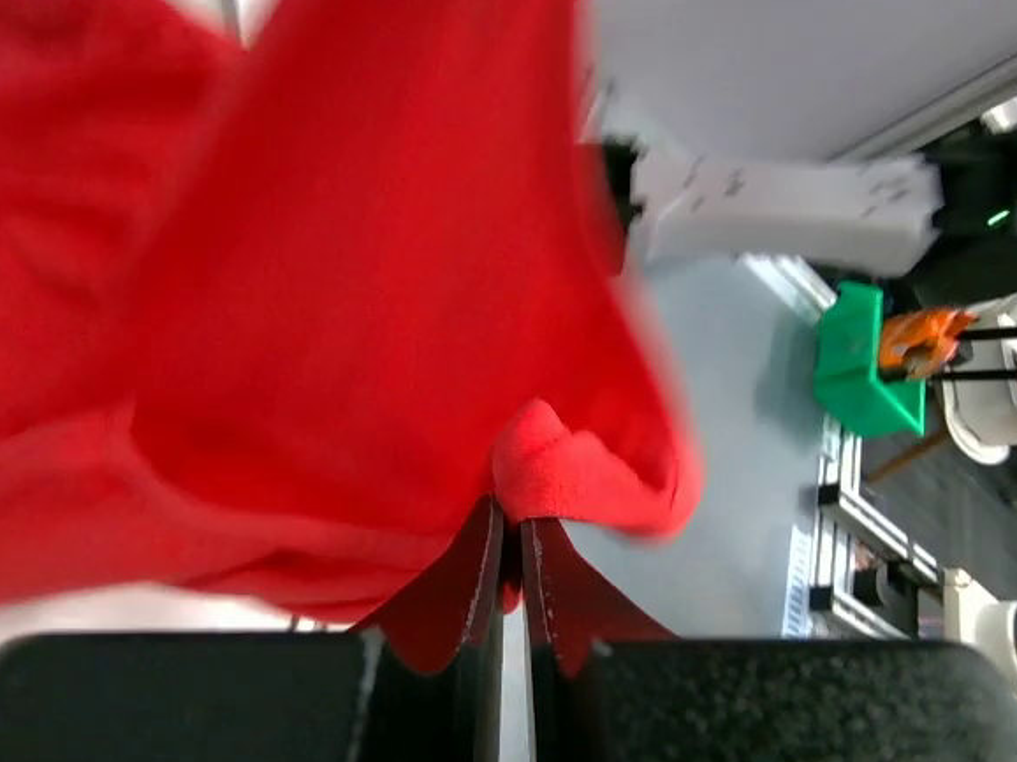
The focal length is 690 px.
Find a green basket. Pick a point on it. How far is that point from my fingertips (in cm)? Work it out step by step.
Where the fingertips would meet: pixel (513, 507), depth ≈ 14.9 cm
Green basket: pixel (871, 407), depth ≈ 80.8 cm
Forward = object depth − fingertip depth = 80.8 − 14.9 = 65.9 cm
Right of the fingertips ≈ 41.4 cm
Down from the fingertips ≈ -4.1 cm
Straight-line distance = √(forward² + right² + down²) = √(65.9² + 41.4² + (-4.1)²) = 77.9 cm
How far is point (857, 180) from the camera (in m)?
0.446
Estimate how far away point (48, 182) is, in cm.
30.1
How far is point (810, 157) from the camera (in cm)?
75.5
